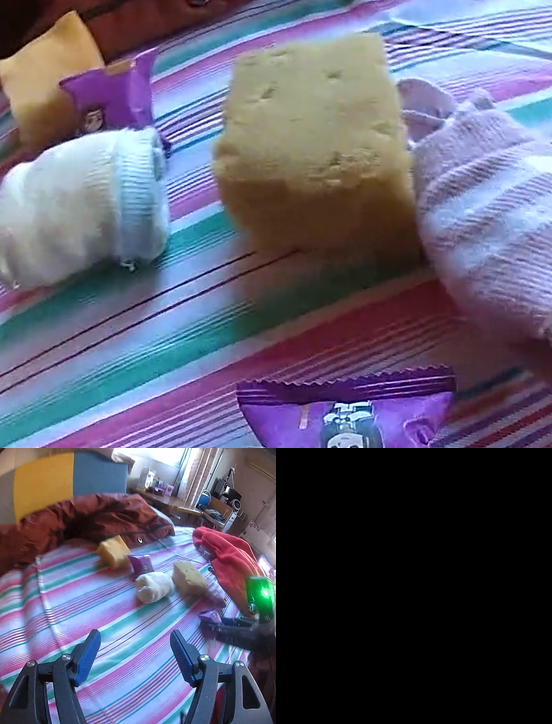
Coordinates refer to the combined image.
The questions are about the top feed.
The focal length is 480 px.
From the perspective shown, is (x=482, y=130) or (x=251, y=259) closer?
(x=482, y=130)

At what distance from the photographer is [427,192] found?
127 mm

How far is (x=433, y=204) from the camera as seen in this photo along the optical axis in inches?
4.89

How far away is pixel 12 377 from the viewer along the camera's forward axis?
0.163 m

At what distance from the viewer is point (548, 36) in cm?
21.6

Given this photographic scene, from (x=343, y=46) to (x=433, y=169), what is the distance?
6.7 cm

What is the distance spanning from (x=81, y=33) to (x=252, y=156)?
176 mm

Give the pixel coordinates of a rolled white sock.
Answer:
(79, 213)

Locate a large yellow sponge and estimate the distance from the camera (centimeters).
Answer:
(314, 151), 13.3 centimeters

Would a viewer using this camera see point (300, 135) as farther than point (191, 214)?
No

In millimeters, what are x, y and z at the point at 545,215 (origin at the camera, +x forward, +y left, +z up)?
(104, -65, 5)

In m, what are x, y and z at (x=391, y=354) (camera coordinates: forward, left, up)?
(0.133, -0.034, -0.038)

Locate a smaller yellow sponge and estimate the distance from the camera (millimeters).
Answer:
[48,78], 232 millimeters

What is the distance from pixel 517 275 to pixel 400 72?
14.1cm

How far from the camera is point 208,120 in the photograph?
0.220 m

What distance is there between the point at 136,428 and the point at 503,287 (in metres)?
0.117

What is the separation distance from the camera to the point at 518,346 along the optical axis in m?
0.104

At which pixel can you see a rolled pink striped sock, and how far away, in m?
(508, 228), 0.107 m

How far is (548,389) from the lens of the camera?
11.3 centimetres

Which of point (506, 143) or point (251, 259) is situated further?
point (251, 259)

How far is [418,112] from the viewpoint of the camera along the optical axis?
152 mm
